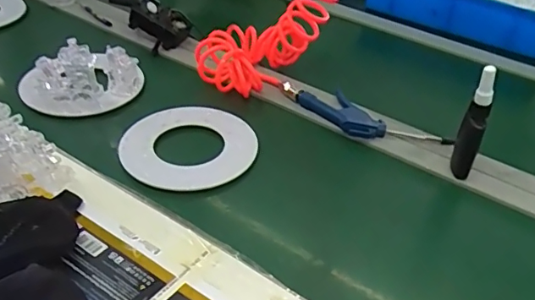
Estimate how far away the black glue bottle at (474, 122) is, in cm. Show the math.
Edge pixels: (493, 66), (455, 178)
Physical span ≈ 15.6 cm
Span in pixels = √((493 − 455)² + (178 − 66)²) = 118 px
Focal length ≈ 510 px
Distance = focal length × physical span ÷ span in pixels = 510 × 15.6 ÷ 118 = 67.4 cm
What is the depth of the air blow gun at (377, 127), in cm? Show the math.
Edge pixels: (280, 85), (454, 143)
Physical span ≈ 28.5 cm
Span in pixels = √((454 − 280)² + (143 − 85)²) = 183 px
Distance = focal length × physical span ÷ span in pixels = 510 × 28.5 ÷ 183 = 79.4 cm
